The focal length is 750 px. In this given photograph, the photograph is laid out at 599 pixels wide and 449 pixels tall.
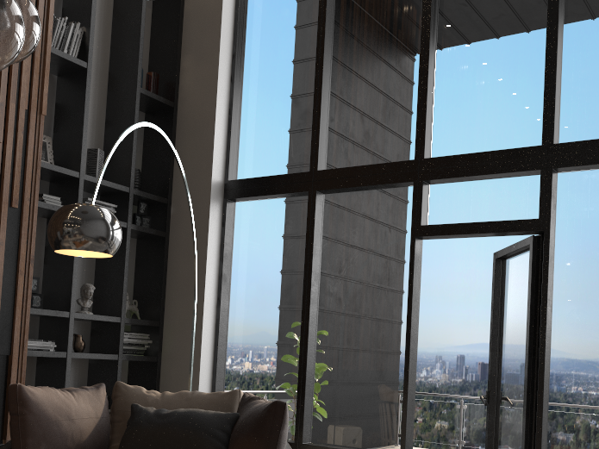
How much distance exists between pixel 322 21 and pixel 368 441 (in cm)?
319

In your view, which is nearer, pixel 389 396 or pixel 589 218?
pixel 589 218

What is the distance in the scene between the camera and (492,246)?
23029 millimetres

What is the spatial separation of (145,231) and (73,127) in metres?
0.97

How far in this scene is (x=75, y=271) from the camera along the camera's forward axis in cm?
541

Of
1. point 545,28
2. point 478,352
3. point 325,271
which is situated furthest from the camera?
point 478,352

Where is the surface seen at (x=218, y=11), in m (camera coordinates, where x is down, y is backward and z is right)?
(-1.72, -6.41, -0.67)

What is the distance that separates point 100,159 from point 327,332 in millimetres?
2195

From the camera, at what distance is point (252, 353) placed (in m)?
5.95

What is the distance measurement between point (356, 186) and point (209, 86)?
1.60 m

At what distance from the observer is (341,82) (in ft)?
19.5

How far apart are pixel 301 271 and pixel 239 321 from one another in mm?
703

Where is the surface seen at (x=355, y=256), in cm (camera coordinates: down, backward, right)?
(24, -561, 41)

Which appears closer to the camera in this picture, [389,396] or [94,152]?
[389,396]

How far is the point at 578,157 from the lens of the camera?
4787 mm

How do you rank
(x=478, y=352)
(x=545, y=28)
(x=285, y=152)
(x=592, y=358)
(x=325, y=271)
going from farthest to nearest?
1. (x=478, y=352)
2. (x=285, y=152)
3. (x=325, y=271)
4. (x=545, y=28)
5. (x=592, y=358)

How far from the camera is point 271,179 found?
6.02 metres

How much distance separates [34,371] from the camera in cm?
544

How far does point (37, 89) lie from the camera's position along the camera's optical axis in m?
5.05

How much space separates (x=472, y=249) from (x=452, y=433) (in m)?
14.2

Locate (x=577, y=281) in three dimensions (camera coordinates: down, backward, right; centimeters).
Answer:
(36, -474, 171)

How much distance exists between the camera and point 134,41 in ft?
20.3

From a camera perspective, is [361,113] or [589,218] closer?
[589,218]
